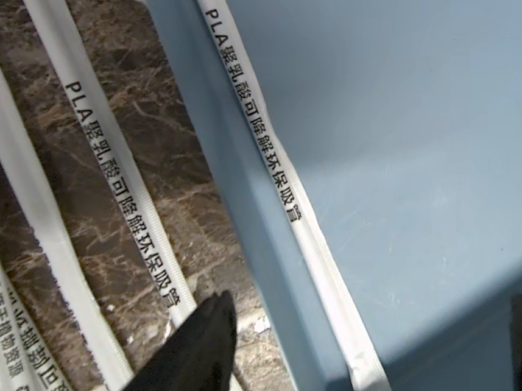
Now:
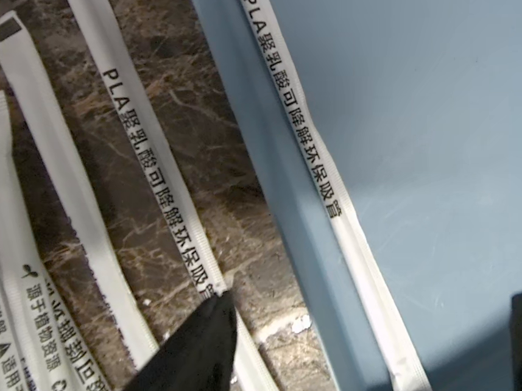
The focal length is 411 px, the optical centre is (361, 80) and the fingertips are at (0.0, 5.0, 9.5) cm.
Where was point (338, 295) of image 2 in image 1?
[298, 294]
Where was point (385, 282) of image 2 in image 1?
[344, 282]
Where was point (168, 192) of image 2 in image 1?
[131, 200]
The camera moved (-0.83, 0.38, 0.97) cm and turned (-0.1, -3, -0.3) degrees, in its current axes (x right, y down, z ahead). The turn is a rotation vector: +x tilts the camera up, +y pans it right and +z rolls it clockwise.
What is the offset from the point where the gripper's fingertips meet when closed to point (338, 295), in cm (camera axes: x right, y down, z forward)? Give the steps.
Match in image 1: (298, 294)
Lens distortion: small
Corrected for the turn = (298, 294) rotated by (0.1, 3, 0.3) degrees = (319, 291)
Parallax in x = 319 − 338 = -19 px
Pixels from centre = 319 − 361 = -42 px
Depth = (focal length × move right − pixels from centre × move ahead) ÷ parallax = (411 × (-0.83) − (-42) × 0.97) ÷ (-19) = (-341.13 − (-40.74)) ÷ (-19) = -300.39 ÷ (-19) = 15.8 cm
Right of the camera ≈ -0.9 cm
Down from the camera ≈ 7.8 cm
From the fingertips = (right, down, depth) − fingertips = (-0.9, 7.8, 15.8) − (0.0, 5.0, 9.5) = (-0.9, 2.8, 6.3) cm
Between the fingers? no
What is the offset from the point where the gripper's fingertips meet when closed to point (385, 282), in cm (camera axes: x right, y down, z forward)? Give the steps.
Match in image 1: (344, 282)
Lens distortion: small
Corrected for the turn = (344, 282) rotated by (0.1, 3, 0.3) degrees = (364, 281)
Parallax in x = 364 − 385 = -21 px
Pixels from centre = 364 − 361 = 3 px
Depth = (focal length × move right − pixels from centre × move ahead) ÷ parallax = (411 × (-0.83) − 3 × 0.97) ÷ (-21) = (-341.13 − 2.91) ÷ (-21) = -344.04 ÷ (-21) = 16.4 cm
Right of the camera ≈ 0.9 cm
Down from the camera ≈ 7.6 cm
From the fingertips = (right, down, depth) − fingertips = (0.9, 7.6, 16.4) − (0.0, 5.0, 9.5) = (0.9, 2.6, 6.9) cm
Between the fingers? no
